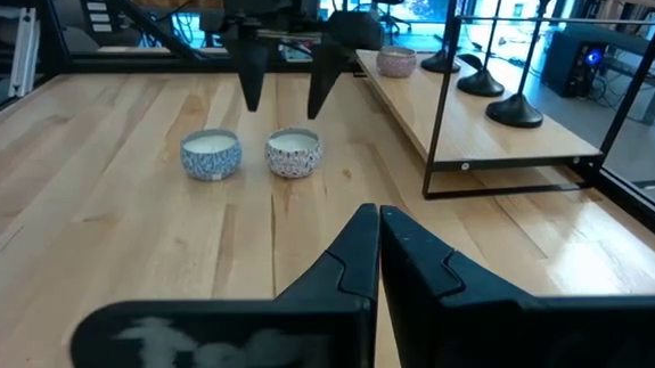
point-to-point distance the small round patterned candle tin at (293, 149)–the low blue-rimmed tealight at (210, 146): 8.9 cm
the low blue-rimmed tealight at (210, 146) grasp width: 5.9 cm
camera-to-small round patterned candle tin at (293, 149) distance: 40.5 cm
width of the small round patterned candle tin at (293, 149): 6.0 cm
